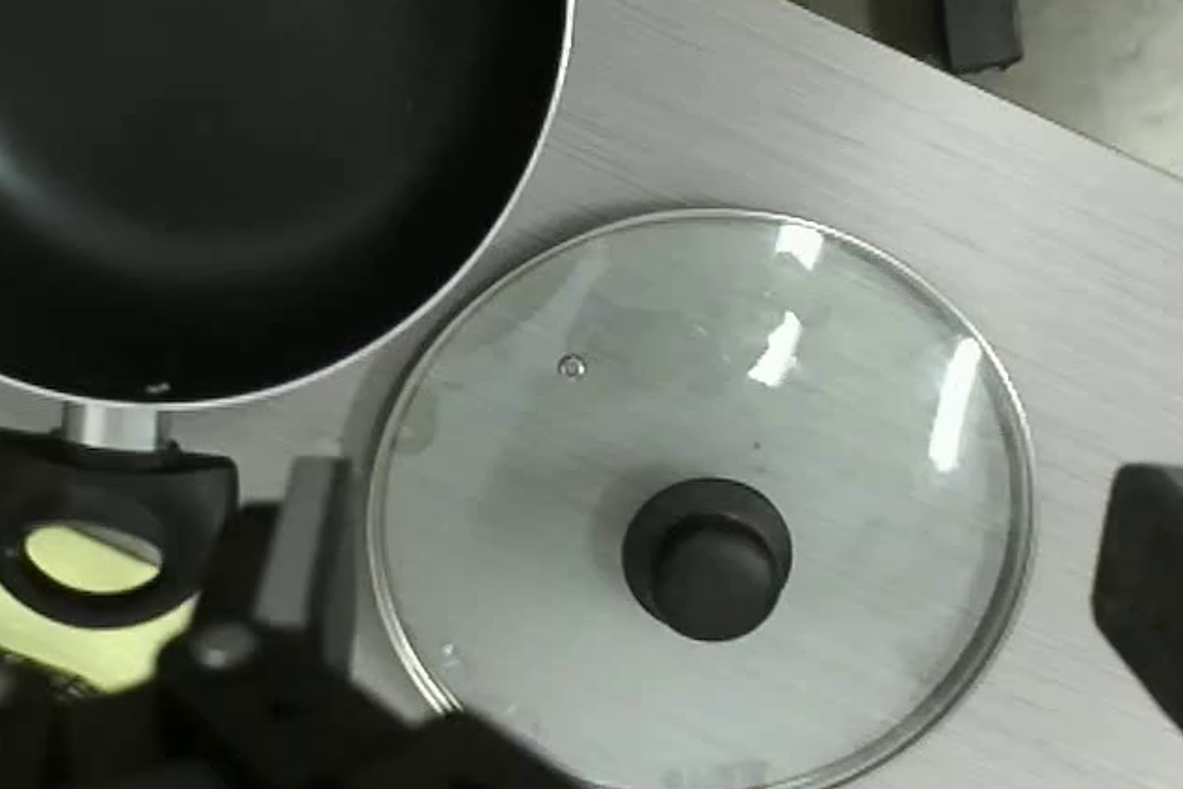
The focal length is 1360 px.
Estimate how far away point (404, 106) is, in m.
0.44
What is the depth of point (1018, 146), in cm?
47.6
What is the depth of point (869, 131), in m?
0.48
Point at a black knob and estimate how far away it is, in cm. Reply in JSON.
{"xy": [707, 549], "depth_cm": 46.0}
